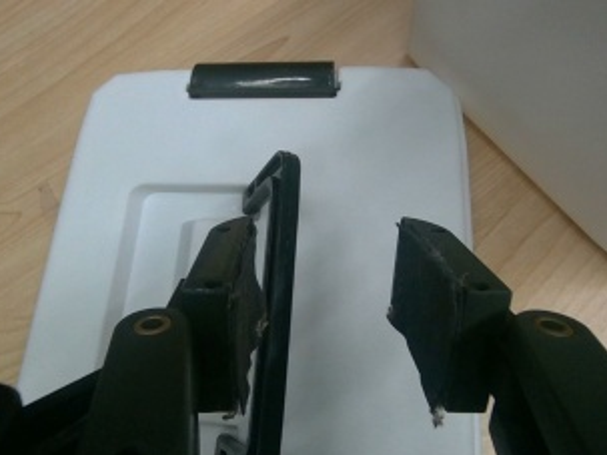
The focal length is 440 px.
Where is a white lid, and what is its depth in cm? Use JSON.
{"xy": [165, 151], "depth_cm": 19.6}
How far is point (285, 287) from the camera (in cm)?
12.7
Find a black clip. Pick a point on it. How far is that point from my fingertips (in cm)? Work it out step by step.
Where the fingertips would meet: pixel (322, 269), depth: about 11.4 cm
Black clip: pixel (263, 77), depth: about 19.7 cm
Forward = object depth - fingertip depth = 19.7 - 11.4 = 8.3 cm
Right of the fingertips: about -2.0 cm
Down from the fingertips: about -8.2 cm
Straight-line distance = sqrt(forward^2 + right^2 + down^2) = sqrt(8.3^2 + (-2.0)^2 + (-8.2)^2) = 11.8 cm
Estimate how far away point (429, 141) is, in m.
0.185
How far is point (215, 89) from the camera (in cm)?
20.0
